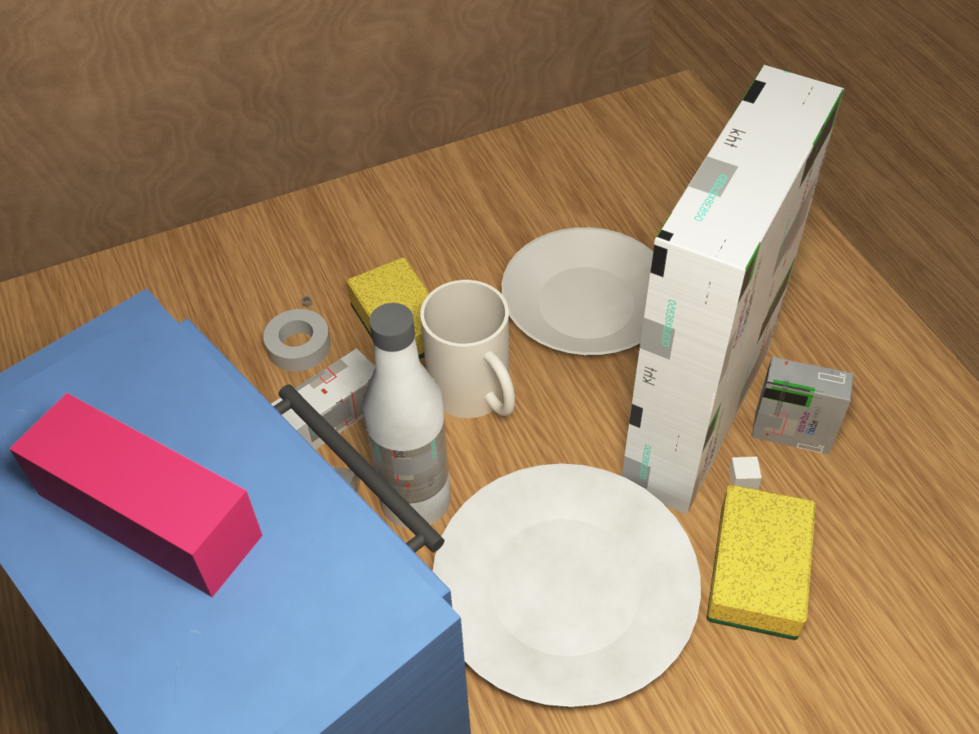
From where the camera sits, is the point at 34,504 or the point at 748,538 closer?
the point at 34,504

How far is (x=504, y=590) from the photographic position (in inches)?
34.56

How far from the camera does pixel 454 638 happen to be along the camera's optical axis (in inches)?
22.73

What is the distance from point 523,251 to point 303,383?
26.1 cm

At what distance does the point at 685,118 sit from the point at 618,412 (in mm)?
415

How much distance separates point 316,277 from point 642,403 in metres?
0.401

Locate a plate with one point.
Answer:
(569, 584)

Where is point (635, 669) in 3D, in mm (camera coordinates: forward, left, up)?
(824, -109, -225)

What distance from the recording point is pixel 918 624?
858 mm

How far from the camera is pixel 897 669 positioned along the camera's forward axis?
2.744ft

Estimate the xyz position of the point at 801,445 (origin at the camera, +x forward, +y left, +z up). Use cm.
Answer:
(95.7, -26.9, -6.8)

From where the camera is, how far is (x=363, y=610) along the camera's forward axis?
1.868 feet

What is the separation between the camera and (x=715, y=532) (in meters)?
0.911

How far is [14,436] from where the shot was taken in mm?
641

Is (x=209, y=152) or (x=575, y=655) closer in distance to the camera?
(x=575, y=655)

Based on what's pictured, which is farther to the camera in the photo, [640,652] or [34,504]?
[640,652]

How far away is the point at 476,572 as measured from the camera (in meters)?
0.884

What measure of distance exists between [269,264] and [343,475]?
29.0 centimetres
